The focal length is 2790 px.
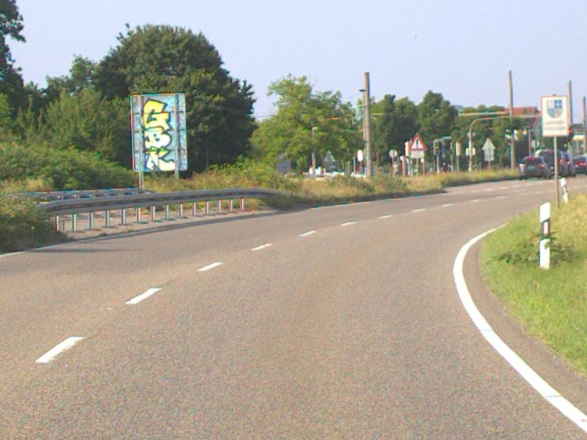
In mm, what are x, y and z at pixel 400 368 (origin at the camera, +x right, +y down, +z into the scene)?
(788, 1083, 20470)

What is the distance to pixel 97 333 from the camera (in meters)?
23.8

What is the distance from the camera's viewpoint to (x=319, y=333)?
967 inches

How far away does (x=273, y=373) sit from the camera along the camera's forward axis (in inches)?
785

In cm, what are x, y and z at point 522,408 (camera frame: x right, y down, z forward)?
(144, 118, 1758)

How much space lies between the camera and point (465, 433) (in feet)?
51.8

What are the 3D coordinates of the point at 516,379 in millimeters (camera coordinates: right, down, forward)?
(1574, 1115, 19685)

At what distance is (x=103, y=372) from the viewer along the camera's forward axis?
19.8 m

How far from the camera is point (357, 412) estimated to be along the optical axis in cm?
1702

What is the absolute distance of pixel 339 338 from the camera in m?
24.0

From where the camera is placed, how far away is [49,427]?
15.8 m

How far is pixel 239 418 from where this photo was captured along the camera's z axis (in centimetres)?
1668
